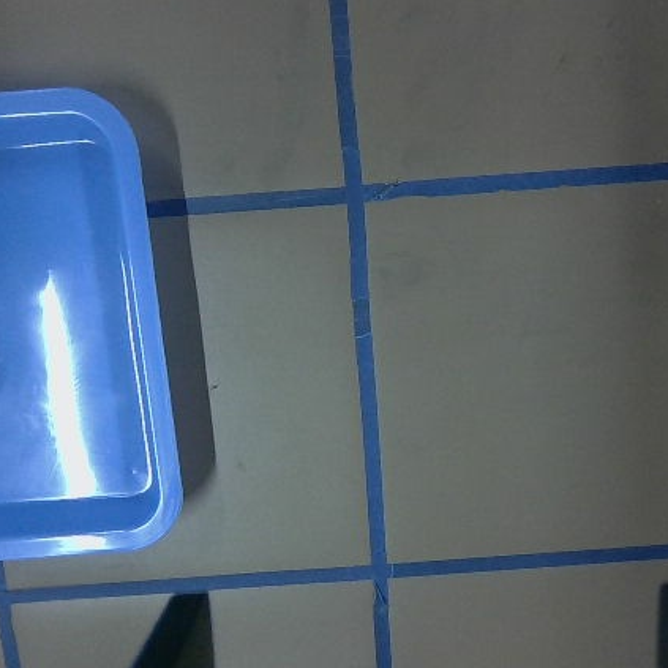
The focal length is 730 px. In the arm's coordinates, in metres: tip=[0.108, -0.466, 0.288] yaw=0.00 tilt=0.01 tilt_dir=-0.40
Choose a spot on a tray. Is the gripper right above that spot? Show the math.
Tray: pixel (157, 360)
Going straight down, the gripper lands at: (390, 378)
Gap right in the picture ≈ -0.134 m
Gap up in the picture ≈ 0.019 m
Picture right, in the arm's axes = (cos(yaw), sin(yaw)) = (cos(0.00), sin(0.00)) = (1.000, 0.000)
Picture up, in the arm's axes = (-sin(yaw), cos(yaw)) = (0.000, 1.000)
Move = gap right * picture right + gap up * picture up = -0.134 * (1.000, 0.000) + 0.019 * (0.000, 1.000) = (-0.134, 0.019) m
Target = tip + move = (0.108, -0.466) + (-0.134, 0.019) = (-0.026, -0.447) m
Distance to move = sqrt((-0.134)^2 + 0.019^2) = 0.135 m
Lined up (within 0.02 m)? 0.135 >= 0.02, so no
